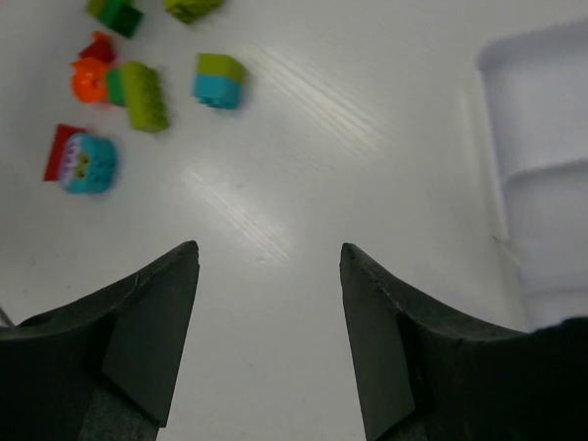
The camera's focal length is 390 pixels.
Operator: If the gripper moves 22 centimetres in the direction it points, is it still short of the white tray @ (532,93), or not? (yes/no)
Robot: No
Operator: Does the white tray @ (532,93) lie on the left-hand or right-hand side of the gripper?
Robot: Right
